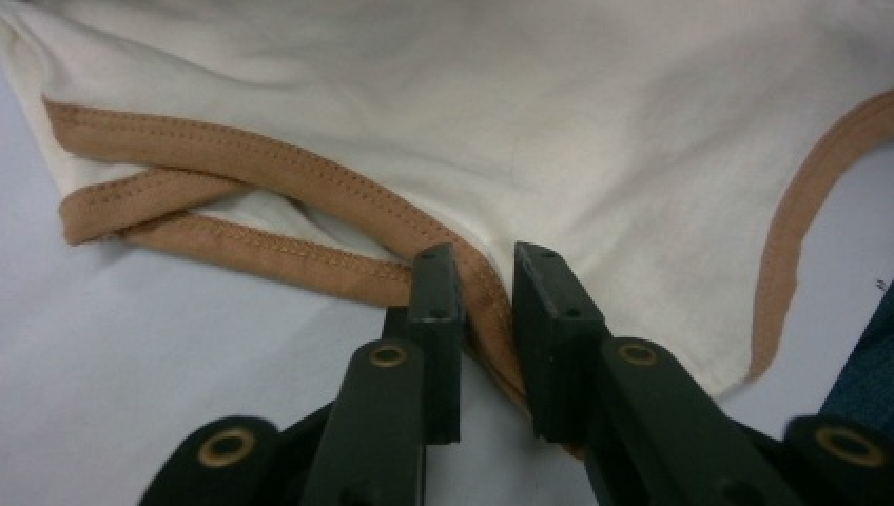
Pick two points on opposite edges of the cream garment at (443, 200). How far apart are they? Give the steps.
Real size: about 20.4 cm
Opposite edges: (64, 200), (821, 200)
Apparent size = 821 - 64 = 757 px
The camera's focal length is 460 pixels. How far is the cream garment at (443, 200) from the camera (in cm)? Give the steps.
Depth = focal length * real size / apparent size = 460 * 20.4 / 757 = 12.4 cm
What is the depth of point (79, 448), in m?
0.09
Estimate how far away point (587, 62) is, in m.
0.14
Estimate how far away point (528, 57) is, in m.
0.14
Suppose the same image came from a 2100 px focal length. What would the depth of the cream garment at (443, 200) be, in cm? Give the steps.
Depth = focal length * real size / apparent size = 2100 * 20.4 / 757 = 56.6 cm
